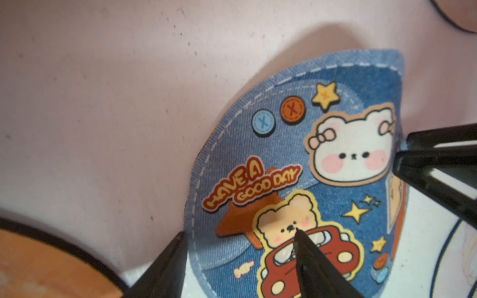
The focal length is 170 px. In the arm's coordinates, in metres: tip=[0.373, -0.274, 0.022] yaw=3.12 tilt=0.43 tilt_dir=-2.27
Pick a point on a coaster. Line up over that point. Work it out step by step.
Coaster: pixel (292, 167)
Spot straight below the gripper: (236, 235)
Error right in the picture ≈ 0.032 m
Error up in the picture ≈ 0.039 m
Picture right, in the arm's axes = (cos(yaw), sin(yaw)) = (cos(3.12), sin(3.12)) = (-1.000, 0.022)
Picture up, in the arm's axes = (-sin(yaw), cos(yaw)) = (-0.022, -1.000)
Move = error right × picture right + error up × picture up = 0.032 × (-1.000, 0.022) + 0.039 × (-0.022, -1.000) = (-0.033, -0.038) m
Target = tip + move = (0.373, -0.274) + (-0.033, -0.038) = (0.340, -0.312) m
Distance to move = √((-0.033)² + (-0.038)²) = 0.050 m
Already lined up (within 0.02 m)? 0.050 ≥ 0.02, so no
